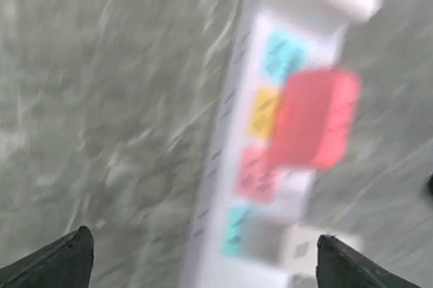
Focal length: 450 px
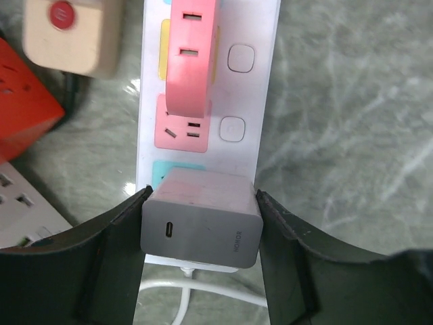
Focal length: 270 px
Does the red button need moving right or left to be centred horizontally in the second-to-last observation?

left

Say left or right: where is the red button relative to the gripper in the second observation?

left

